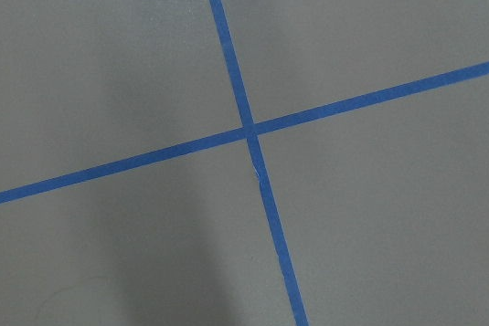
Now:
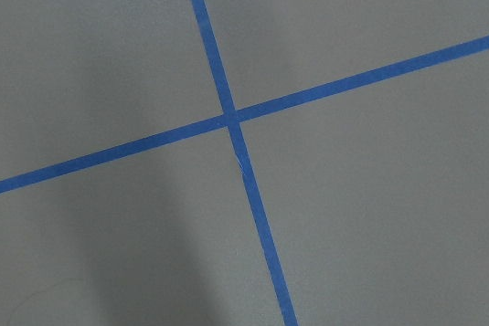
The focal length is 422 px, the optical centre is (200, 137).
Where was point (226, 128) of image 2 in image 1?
[244, 140]
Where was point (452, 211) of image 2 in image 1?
[459, 224]
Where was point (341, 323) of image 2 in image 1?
out of view
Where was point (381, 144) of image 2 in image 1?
[390, 159]
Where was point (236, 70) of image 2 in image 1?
[255, 87]
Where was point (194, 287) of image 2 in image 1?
[211, 289]
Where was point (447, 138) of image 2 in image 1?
[453, 155]
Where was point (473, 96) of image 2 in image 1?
[477, 116]
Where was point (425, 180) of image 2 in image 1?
[432, 194]
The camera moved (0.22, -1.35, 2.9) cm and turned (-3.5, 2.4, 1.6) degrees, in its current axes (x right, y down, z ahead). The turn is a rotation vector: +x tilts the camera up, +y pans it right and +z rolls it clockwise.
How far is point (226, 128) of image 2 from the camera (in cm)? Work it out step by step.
In image 1: (244, 140)
Lens distortion: small
Corrected for the turn = (244, 140) rotated by (3.5, -2.4, -1.6) degrees = (226, 113)
Shift in y = 113 - 128 = -15 px
Pixels from centre = 113 - 137 = -24 px
Depth = (focal length * move down - pixels from centre * move ahead) / shift = (422 * (-1.35) - (-24) * 2.9) / (-15) = (-569.7 - (-69.6)) / (-15) = -500.1 / (-15) = 33.3 cm
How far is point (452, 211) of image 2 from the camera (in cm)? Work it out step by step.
In image 1: (459, 224)
Lens distortion: small
Corrected for the turn = (459, 224) rotated by (3.5, -2.4, -1.6) degrees = (435, 189)
Shift in y = 189 - 211 = -22 px
Pixels from centre = 189 - 137 = 52 px
Depth = (focal length * move down - pixels from centre * move ahead) / shift = (422 * (-1.35) - 52 * 2.9) / (-22) = (-569.7 - 150.8) / (-22) = -720.5 / (-22) = 32.8 cm
